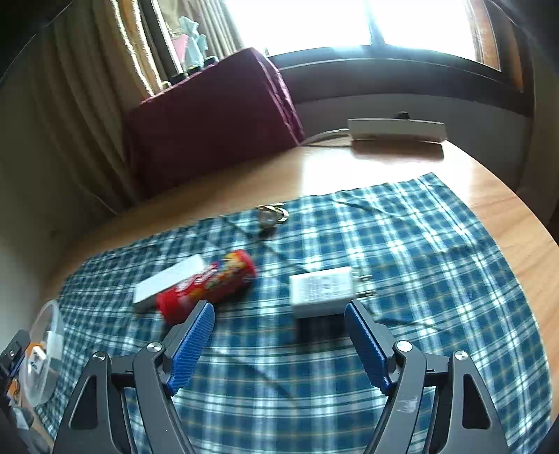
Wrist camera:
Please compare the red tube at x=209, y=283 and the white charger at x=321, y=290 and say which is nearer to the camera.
Closer: the white charger
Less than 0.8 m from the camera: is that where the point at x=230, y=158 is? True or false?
True
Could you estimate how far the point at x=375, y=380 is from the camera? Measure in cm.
The point at x=375, y=380 sits about 6.7 cm away.
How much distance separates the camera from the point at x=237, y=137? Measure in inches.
Roughly 15.7 in.
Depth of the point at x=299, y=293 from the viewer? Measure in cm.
It's about 14.3 cm away.
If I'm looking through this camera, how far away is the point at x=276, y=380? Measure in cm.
12.4 cm from the camera.
